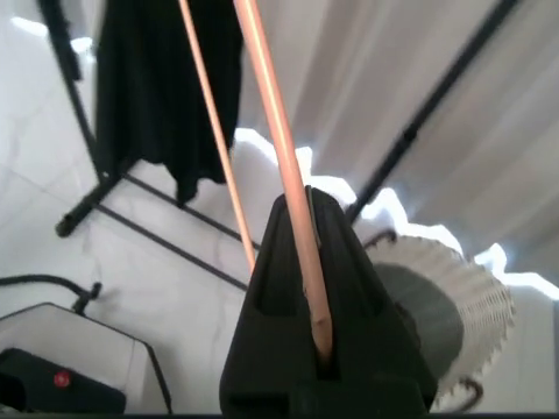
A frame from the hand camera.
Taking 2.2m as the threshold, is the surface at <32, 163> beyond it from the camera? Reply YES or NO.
NO
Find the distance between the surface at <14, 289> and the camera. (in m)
Around 1.002m
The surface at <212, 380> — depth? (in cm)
Around 100.1cm
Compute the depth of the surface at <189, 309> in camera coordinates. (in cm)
Around 108.1cm
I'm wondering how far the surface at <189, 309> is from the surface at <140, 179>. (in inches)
Around 18.2in
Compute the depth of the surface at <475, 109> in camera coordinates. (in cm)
Around 97.7cm
